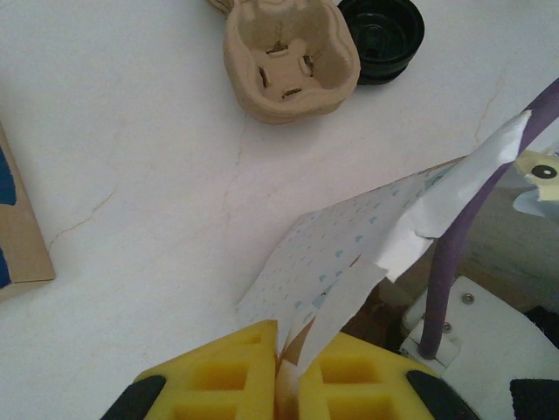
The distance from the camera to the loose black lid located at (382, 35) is 0.349 m.
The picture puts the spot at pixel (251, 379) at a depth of 0.063 m.
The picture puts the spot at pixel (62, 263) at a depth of 0.303 m.
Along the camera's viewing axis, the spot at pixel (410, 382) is 0.060 m out.
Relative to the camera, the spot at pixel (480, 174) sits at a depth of 0.075 m.
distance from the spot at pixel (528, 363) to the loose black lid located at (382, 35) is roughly 0.314 m
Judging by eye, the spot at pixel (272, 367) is 0.067 m from the camera.
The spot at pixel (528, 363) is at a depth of 0.159 m.
